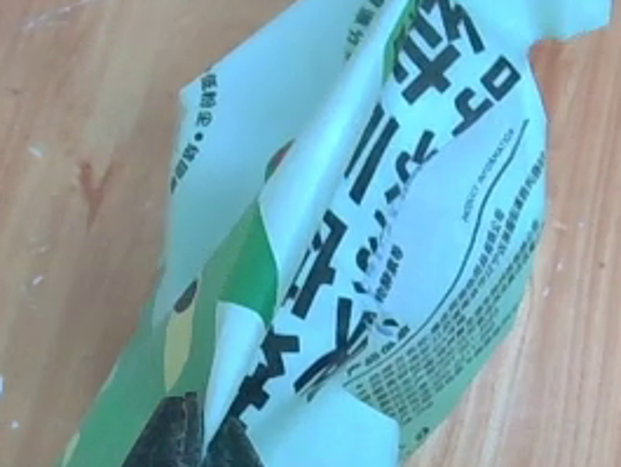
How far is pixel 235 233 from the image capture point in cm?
15.0

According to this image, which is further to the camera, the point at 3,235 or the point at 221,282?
the point at 3,235

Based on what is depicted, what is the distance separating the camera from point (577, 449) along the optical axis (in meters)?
0.295

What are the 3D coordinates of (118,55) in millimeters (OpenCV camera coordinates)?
(-69, -63, 327)

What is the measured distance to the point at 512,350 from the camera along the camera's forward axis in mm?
303

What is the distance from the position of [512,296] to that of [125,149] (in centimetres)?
14.5

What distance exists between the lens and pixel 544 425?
0.974 ft

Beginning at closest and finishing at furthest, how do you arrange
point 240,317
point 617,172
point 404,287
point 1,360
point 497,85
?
point 240,317 < point 404,287 < point 497,85 < point 1,360 < point 617,172

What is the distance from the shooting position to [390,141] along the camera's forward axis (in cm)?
20.3

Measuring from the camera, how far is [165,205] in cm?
31.1

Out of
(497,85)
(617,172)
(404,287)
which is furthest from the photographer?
(617,172)

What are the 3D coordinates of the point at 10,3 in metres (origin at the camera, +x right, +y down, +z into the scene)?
(-0.109, -0.084, 0.330)

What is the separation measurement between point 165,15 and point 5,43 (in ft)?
0.191

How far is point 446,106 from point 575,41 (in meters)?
0.151

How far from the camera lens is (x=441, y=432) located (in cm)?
29.3

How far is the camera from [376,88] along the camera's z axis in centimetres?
18.1

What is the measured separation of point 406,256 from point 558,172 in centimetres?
14.1

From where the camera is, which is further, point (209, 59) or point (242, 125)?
point (209, 59)

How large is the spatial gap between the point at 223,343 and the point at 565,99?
0.772 feet

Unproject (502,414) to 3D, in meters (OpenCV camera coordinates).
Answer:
(0.061, 0.058, 0.297)

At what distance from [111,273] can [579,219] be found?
15.9 cm

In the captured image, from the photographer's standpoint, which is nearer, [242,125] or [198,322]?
[198,322]

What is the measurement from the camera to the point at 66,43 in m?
0.327
